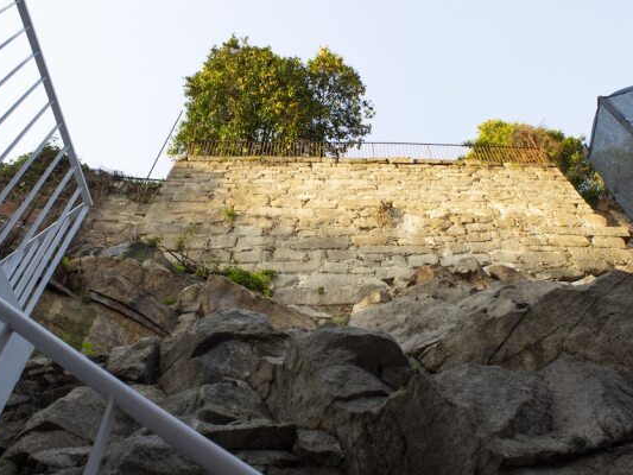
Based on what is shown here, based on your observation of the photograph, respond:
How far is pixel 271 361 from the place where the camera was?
316cm

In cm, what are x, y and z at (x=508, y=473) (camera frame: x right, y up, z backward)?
(63, -77, -212)

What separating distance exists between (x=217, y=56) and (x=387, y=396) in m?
11.4

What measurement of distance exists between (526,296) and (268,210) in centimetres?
501

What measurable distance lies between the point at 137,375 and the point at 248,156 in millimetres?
6686

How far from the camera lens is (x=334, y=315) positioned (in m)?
6.50

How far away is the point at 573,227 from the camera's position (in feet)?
27.6

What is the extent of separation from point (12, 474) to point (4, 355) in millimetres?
607

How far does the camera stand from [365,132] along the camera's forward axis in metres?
13.8

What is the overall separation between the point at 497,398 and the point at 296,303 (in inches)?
168

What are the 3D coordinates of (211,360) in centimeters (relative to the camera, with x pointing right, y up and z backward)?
(-53, -62, -328)

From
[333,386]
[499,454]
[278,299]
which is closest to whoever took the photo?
[499,454]

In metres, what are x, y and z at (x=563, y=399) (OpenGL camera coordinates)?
(1.00, -0.66, -2.64)

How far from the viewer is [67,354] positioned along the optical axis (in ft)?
4.47

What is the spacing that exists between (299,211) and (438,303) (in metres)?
3.71

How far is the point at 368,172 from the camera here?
947cm

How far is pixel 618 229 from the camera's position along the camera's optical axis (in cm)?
835

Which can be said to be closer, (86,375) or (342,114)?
(86,375)

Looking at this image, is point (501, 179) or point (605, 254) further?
point (501, 179)

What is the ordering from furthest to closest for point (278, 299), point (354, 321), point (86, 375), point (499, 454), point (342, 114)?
1. point (342, 114)
2. point (278, 299)
3. point (354, 321)
4. point (499, 454)
5. point (86, 375)

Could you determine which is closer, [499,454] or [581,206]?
[499,454]

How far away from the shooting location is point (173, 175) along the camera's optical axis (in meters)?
9.21

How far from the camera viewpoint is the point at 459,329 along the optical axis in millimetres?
3647
